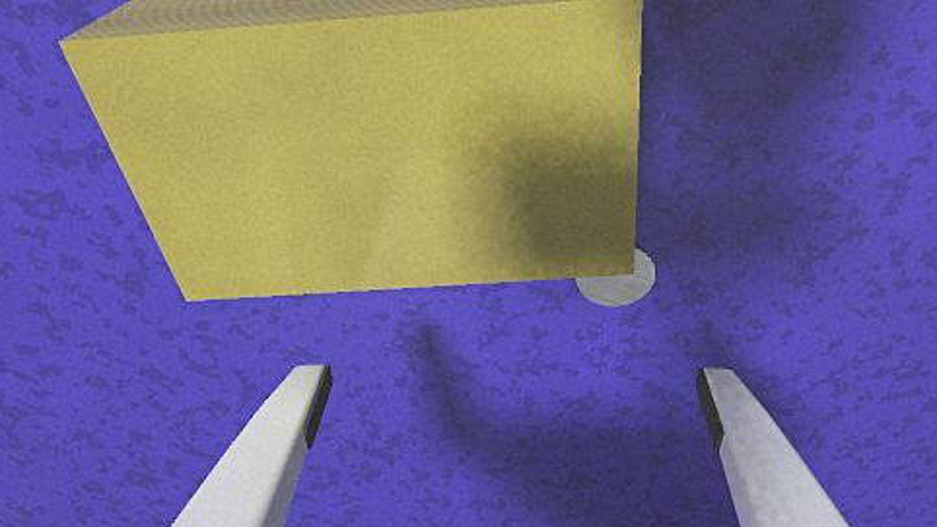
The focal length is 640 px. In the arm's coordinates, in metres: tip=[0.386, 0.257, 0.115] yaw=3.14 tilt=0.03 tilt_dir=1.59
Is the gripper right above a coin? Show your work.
Coin: at (621, 286)
Where the gripper would land: (515, 224)
Error right in the picture ≈ 0.033 m
Error up in the picture ≈ -0.022 m
Picture right, in the arm's axes = (cos(yaw), sin(yaw)) = (cos(3.14), sin(3.14)) = (-1.000, 0.002)
Picture up, in the arm's axes = (-sin(yaw), cos(yaw)) = (-0.002, -1.000)
Move = error right × picture right + error up × picture up = 0.033 × (-1.000, 0.002) + (-0.022) × (-0.002, -1.000) = (-0.033, 0.022) m
Goal = tip + move = (0.386, 0.257) + (-0.033, 0.022) = (0.353, 0.279) m
Distance to move = √((-0.033)² + 0.022²) = 0.040 m
Lined up (within 0.02 m)? 0.040 ≥ 0.02, so no
